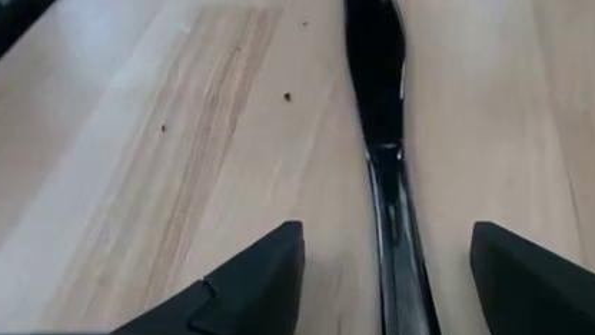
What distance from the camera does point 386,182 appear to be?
11.9cm

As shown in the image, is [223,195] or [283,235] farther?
[223,195]

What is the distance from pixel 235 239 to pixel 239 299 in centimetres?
5.3

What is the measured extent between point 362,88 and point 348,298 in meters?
0.065

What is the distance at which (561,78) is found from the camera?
14.1cm

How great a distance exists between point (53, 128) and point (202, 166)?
2.16 inches

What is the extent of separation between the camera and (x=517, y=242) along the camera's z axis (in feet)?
0.288

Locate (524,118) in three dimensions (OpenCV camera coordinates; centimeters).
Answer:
(6.9, -1.5, 13.3)

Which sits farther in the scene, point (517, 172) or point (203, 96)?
point (203, 96)

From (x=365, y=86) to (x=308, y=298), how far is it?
67mm

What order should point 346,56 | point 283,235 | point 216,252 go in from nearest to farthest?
point 283,235, point 216,252, point 346,56

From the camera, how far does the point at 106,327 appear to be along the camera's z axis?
0.111m

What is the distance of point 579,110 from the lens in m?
0.132

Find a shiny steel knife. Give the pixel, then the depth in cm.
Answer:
[379, 123], 13.1 cm

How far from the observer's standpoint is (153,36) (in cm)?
18.0

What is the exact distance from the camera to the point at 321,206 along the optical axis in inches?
4.85

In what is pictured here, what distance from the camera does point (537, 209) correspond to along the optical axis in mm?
113

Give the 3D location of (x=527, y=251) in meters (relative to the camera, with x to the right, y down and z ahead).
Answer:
(0.044, 0.016, 0.083)
